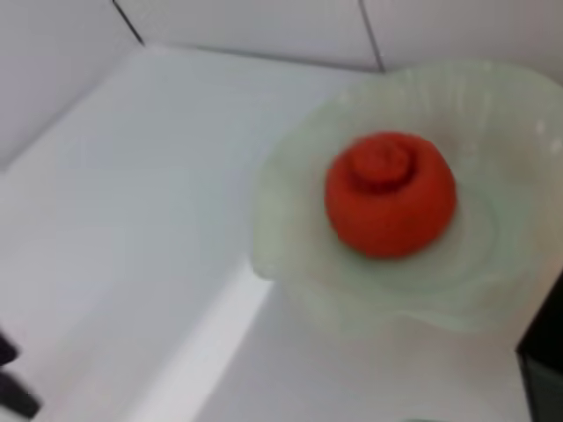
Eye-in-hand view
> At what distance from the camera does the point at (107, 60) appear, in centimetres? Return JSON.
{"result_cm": 70.9}
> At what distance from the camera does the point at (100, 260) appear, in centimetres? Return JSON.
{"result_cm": 45.7}
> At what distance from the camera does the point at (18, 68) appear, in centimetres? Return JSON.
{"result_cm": 68.4}
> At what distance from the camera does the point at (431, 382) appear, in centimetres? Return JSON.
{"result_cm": 28.6}
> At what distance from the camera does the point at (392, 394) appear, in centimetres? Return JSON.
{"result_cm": 29.0}
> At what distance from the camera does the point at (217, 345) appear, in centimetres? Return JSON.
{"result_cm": 35.3}
